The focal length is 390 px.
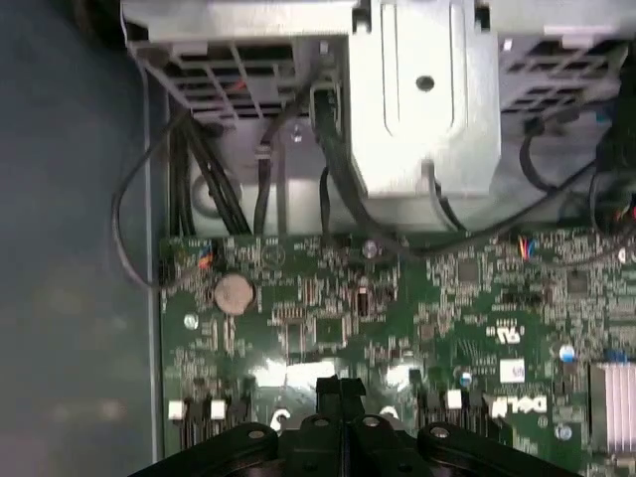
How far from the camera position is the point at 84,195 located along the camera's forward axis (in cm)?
14.7

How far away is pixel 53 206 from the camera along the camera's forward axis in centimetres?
12.9

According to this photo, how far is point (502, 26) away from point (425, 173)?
0.184ft

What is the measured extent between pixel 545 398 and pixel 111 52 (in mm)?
270

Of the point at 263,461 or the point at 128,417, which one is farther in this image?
the point at 128,417

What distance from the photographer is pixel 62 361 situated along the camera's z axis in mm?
131

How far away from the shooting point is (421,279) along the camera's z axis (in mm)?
208

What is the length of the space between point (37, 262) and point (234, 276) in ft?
0.31

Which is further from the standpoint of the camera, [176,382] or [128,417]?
[176,382]

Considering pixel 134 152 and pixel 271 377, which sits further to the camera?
pixel 271 377

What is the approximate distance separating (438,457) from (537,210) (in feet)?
0.46

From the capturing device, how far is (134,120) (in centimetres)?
18.7

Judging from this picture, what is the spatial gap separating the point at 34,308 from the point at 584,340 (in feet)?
0.81

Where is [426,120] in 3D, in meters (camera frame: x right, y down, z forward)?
(0.035, -0.039, 0.125)

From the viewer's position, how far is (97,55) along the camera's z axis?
15.7 centimetres

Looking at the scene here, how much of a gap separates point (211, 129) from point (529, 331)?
0.20m

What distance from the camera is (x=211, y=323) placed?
20.7 cm

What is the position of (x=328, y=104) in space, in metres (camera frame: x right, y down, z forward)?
(0.004, -0.050, 0.143)

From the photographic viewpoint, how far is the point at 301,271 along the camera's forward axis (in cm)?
20.8

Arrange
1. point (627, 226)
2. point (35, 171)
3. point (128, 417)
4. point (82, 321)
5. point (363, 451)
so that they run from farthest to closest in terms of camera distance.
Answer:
point (627, 226), point (128, 417), point (82, 321), point (35, 171), point (363, 451)

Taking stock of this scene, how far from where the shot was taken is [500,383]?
20.8cm

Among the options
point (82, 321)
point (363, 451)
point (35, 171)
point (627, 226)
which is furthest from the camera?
point (627, 226)

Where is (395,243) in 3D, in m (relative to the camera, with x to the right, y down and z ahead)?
(0.033, 0.000, 0.168)
